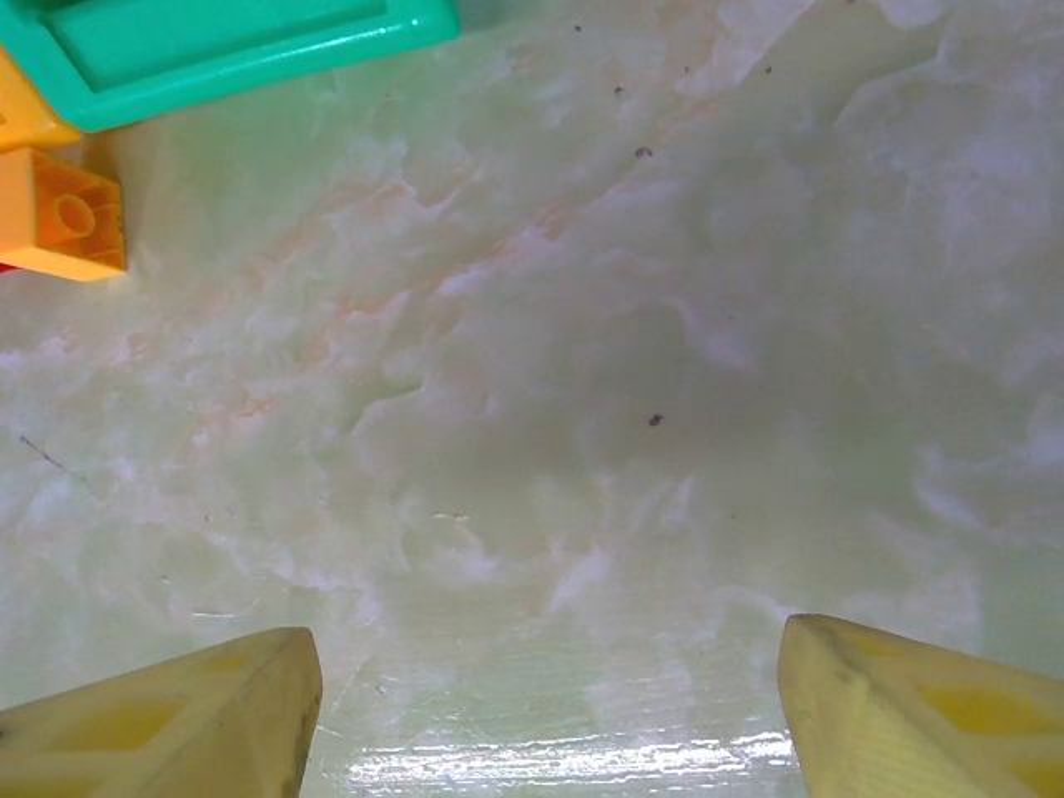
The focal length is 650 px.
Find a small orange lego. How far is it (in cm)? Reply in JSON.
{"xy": [60, 223], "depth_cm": 19.7}
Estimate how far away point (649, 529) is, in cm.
16.9
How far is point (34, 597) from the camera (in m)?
0.223
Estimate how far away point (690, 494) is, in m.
0.166
